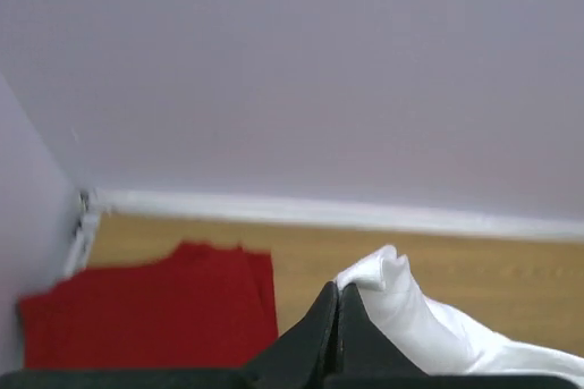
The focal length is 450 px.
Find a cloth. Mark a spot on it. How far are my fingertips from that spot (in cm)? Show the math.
Where the fingertips would meet: pixel (339, 292), depth ≈ 14.9 cm
Cloth: pixel (195, 307), depth ≈ 54.7 cm
Ahead = object depth − fingertip depth = 54.7 − 14.9 = 39.8 cm
Right of the fingertips ≈ -19.6 cm
Down from the fingertips ≈ 6.9 cm
Straight-line distance = √(ahead² + right² + down²) = √(39.8² + (-19.6)² + 6.9²) = 44.9 cm
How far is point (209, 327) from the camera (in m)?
0.54
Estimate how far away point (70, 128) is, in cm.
54.6
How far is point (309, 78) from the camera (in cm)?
49.3
